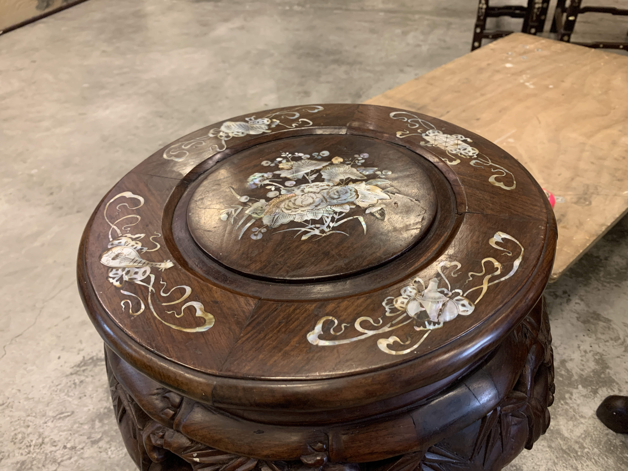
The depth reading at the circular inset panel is 0.550 m.
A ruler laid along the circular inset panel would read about 0.195 m.
